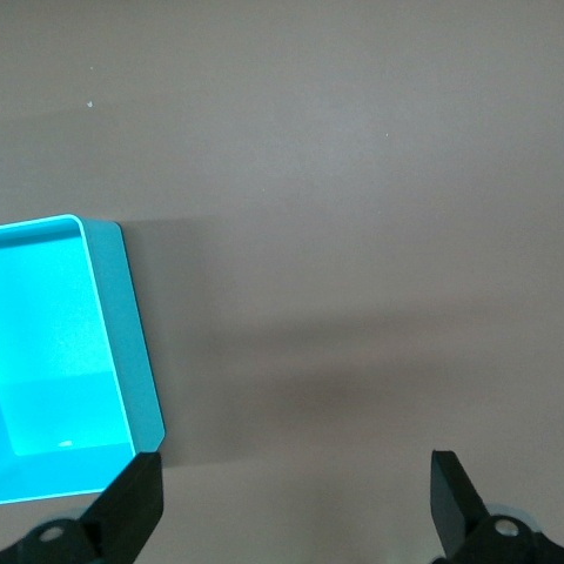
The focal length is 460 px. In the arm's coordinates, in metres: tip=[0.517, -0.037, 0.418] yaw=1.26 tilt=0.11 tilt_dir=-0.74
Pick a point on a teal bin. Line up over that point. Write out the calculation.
Teal bin: pixel (125, 341)
Going straight down, the gripper lands at: (334, 271)
Error right in the picture ~ -0.249 m
Error up in the picture ~ -0.071 m
Picture right, in the arm's axes = (cos(yaw), sin(yaw)) = (cos(1.26), sin(1.26)) = (0.306, 0.952)
Picture up, in the arm's axes = (-sin(yaw), cos(yaw)) = (-0.952, 0.306)
Move = error right * picture right + error up * picture up = -0.249 * (0.306, 0.952) + (-0.071) * (-0.952, 0.306) = (-0.009, -0.259) m
New position = tip + move = (0.517, -0.037) + (-0.009, -0.259) = (0.508, -0.296) m
Distance to move = sqrt((-0.009)**2 + (-0.259)**2) = 0.259 m
Lined up to begin with (within 0.02 m)? 0.259 >= 0.02, so no
